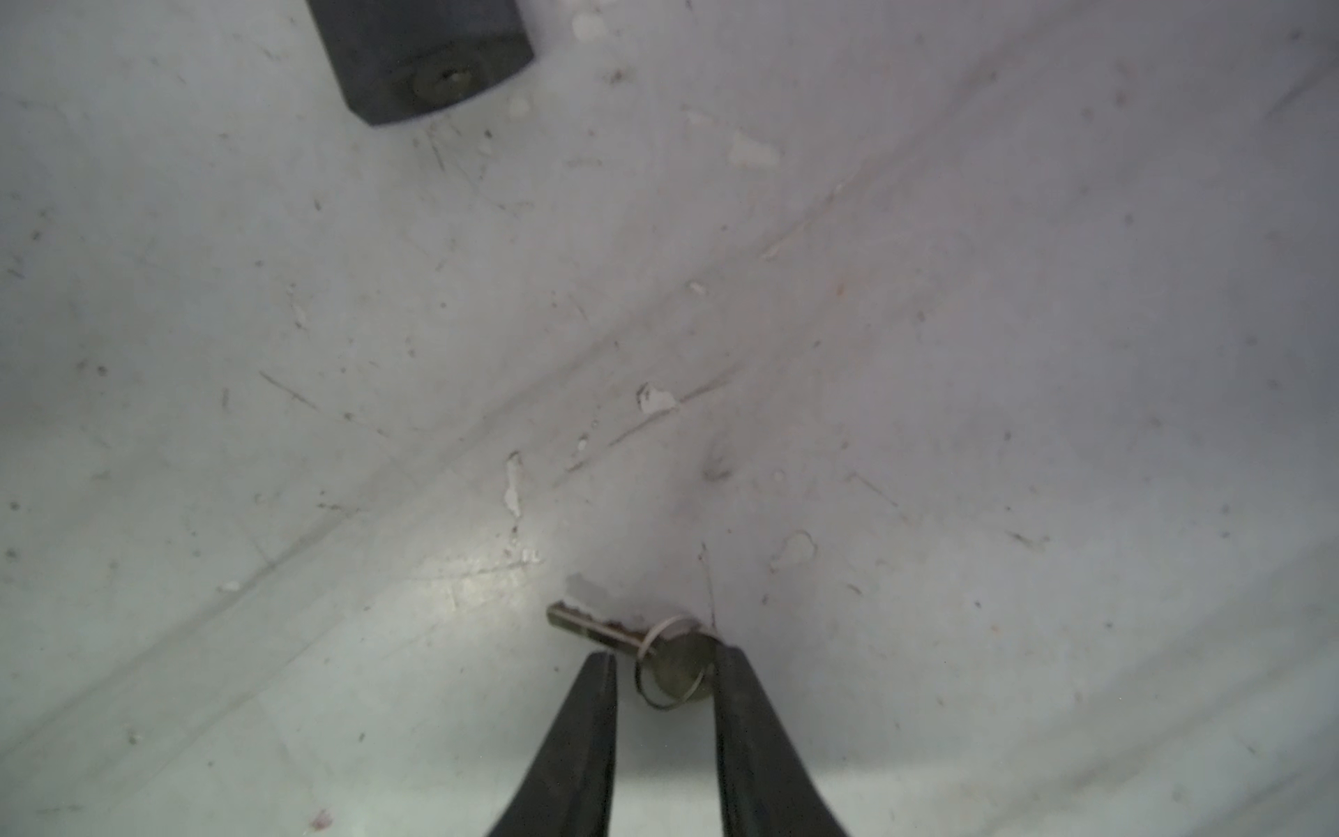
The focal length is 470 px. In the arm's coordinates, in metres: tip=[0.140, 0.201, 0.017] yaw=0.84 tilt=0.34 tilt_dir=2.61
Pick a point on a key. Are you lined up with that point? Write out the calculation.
Key: pixel (681, 652)
Going straight down, the gripper lands at: (657, 658)
Gap right in the image ≈ 0.005 m
Gap up in the image ≈ 0.002 m
Image right, in the arm's axes = (cos(yaw), sin(yaw)) = (cos(0.84), sin(0.84)) = (0.667, 0.745)
Image up, in the arm's axes = (-sin(yaw), cos(yaw)) = (-0.745, 0.667)
Move = gap right × image right + gap up × image up = 0.005 × (0.667, 0.745) + 0.002 × (-0.745, 0.667) = (0.002, 0.005) m
New position = tip + move = (0.140, 0.201) + (0.002, 0.005) = (0.142, 0.206) m
Distance to move = √(0.002² + 0.005²) = 0.005 m
Lined up (within 0.02 m)? 0.005 < 0.02, so yes
